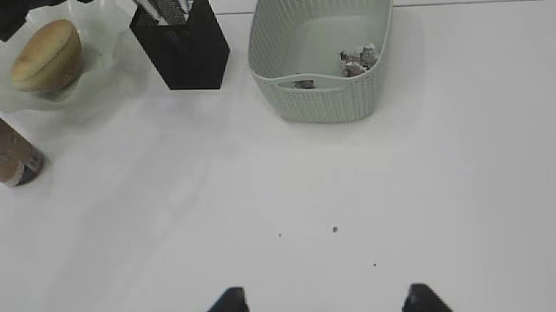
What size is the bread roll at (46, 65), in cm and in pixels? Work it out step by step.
True span ≈ 8.9 cm
Edges: (46, 25), (46, 90)
Apparent span = 90 - 25 = 65 px
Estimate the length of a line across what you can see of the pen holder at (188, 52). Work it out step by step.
True span ≈ 9.6 cm
Edges: (147, 53), (217, 21)
Apparent span = sqrt((217 - 147)^2 + (53 - 21)^2) = 77 px
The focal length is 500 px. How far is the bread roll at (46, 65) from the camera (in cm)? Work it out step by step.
Depth = focal length * true span / apparent span = 500 * 8.9 / 65 = 68.5 cm
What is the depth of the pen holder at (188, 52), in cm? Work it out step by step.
Depth = focal length * true span / apparent span = 500 * 9.6 / 77 = 62.3 cm
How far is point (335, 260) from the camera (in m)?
0.514
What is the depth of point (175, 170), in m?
0.604
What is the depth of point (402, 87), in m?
0.609
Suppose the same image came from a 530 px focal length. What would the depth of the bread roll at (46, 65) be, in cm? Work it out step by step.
Depth = focal length * true span / apparent span = 530 * 8.9 / 65 = 72.6 cm
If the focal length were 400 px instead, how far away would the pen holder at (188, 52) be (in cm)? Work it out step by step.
Depth = focal length * true span / apparent span = 400 * 9.6 / 77 = 49.9 cm
